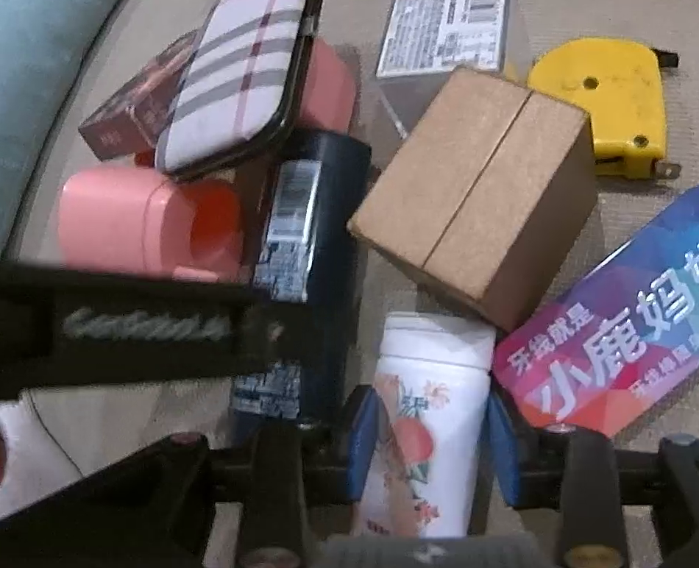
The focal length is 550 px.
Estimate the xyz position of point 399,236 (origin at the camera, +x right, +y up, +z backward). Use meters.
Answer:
(0.012, 0.011, -0.133)

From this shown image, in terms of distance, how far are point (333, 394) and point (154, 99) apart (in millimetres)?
131

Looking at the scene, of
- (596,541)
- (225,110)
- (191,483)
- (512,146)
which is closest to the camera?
(596,541)

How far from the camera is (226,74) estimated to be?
0.163m

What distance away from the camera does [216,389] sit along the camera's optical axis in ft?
0.708

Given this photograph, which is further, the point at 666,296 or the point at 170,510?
the point at 666,296

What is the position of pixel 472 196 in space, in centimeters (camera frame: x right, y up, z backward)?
(2.9, 2.1, -12.6)

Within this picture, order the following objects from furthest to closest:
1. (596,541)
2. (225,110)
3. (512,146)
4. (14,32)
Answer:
(14,32) → (225,110) → (512,146) → (596,541)

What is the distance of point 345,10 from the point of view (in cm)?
23.0

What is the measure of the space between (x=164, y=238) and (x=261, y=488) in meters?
0.120

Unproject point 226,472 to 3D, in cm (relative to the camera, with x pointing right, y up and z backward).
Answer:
(-2.2, -3.2, -9.0)

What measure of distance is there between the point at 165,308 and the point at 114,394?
0.586 feet

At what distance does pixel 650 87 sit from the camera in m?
0.145

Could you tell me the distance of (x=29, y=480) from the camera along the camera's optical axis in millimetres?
243

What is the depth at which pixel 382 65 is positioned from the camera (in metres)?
0.157

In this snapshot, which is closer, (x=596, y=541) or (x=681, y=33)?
(x=596, y=541)

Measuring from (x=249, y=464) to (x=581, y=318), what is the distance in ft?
0.332

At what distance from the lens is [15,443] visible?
0.837 ft

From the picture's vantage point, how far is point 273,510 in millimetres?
71

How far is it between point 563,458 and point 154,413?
190 mm

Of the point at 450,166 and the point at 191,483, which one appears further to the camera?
the point at 450,166

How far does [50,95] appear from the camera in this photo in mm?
307

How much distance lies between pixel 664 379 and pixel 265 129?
132 mm
